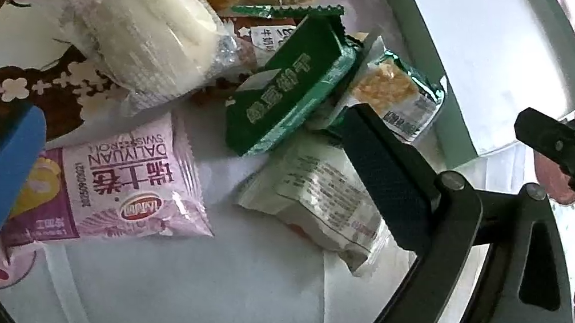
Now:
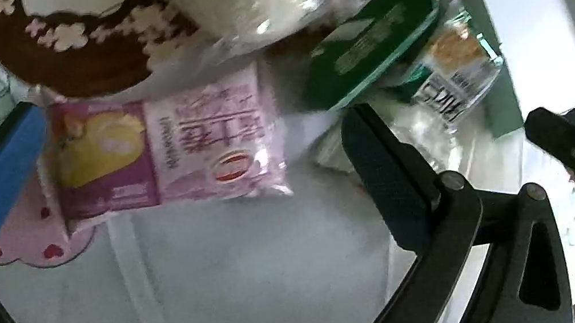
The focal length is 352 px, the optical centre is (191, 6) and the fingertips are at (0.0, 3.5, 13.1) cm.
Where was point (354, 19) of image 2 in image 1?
[264, 69]
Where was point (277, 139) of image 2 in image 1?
[194, 183]
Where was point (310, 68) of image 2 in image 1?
[227, 116]
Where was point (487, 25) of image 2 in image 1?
[431, 57]
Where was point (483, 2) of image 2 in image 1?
[429, 34]
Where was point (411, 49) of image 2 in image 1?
[334, 93]
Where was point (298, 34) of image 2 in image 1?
[212, 85]
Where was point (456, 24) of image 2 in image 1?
[379, 66]
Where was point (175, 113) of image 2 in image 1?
[88, 159]
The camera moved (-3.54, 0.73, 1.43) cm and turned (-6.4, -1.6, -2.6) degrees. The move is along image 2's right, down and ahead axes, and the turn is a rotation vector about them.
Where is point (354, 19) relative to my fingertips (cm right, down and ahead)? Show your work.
Same point in image 1: (264, 69)
Lens distortion: too large to triangulate
Estimated depth ≈ 14.4 cm
Right of the camera ≈ 7.3 cm
Down from the camera ≈ 0.5 cm
From the fingertips = (right, down, depth) − fingertips = (7.3, 0.5, 14.4) − (0.0, 3.5, 13.1) = (7.3, -3.0, 1.3) cm
Between the fingers? no
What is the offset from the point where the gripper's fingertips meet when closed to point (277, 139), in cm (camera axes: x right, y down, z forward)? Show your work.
Same point in image 1: (194, 183)
Lens distortion: too large to triangulate
Estimated depth ≈ 15.1 cm
Right of the camera ≈ 4.0 cm
Down from the camera ≈ 6.1 cm
From the fingertips = (right, down, depth) − fingertips = (4.0, 6.1, 15.1) − (0.0, 3.5, 13.1) = (4.0, 2.6, 2.0) cm
Between the fingers? no
